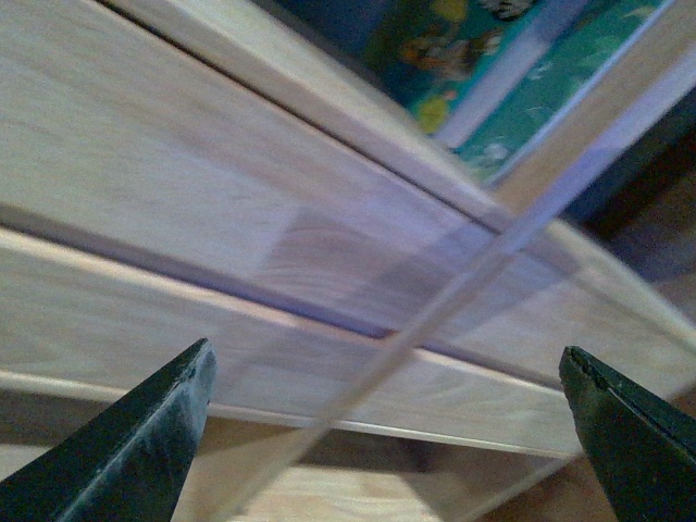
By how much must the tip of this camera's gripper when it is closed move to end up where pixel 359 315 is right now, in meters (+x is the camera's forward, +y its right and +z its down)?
(0.303, 0.002, 0.024)

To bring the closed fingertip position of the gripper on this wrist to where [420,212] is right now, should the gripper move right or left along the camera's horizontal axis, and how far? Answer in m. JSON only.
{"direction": "right", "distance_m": 0.047}

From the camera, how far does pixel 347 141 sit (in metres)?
0.271

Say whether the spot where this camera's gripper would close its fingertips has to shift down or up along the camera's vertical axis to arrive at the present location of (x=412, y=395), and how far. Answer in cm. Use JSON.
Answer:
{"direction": "down", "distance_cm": 13.7}

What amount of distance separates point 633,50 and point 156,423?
364mm

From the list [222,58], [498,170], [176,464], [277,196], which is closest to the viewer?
[176,464]

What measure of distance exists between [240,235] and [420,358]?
0.890 ft

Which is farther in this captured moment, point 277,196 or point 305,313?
point 305,313

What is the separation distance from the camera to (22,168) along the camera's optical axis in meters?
0.222

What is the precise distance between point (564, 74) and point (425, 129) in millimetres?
117

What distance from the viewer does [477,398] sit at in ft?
1.948

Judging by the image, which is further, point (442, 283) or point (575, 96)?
point (442, 283)

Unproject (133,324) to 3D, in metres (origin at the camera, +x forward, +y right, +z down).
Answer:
(0.322, -0.160, 0.043)

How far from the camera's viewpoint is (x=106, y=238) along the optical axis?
0.268 meters

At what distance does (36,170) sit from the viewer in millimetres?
225

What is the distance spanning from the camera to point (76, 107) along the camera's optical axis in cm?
21.2

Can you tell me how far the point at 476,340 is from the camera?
0.478 m

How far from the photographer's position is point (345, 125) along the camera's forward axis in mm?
263

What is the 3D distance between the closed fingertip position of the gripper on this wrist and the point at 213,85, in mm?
190

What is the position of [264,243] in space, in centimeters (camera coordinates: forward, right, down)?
(30.6, -5.8, -1.7)

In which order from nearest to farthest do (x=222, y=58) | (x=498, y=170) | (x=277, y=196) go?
1. (x=222, y=58)
2. (x=277, y=196)
3. (x=498, y=170)

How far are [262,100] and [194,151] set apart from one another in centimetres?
4.8

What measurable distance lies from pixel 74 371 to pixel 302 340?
0.605ft

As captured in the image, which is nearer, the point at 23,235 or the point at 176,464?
the point at 176,464

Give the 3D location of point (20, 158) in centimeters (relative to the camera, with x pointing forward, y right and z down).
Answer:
(21.9, -16.7, -5.5)

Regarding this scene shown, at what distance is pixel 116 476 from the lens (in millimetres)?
65

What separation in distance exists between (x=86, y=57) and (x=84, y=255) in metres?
0.125
